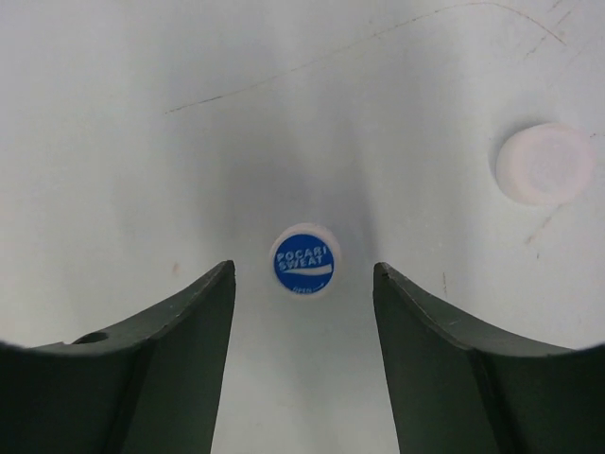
The forward offset of the white cap at pixel (546,163) from the gripper's fingertips along the gripper's pointing direction is 3.0 cm.
Compared with the fingertips, the white cap at pixel (546,163) sits off to the side by 9.5 cm to the right.
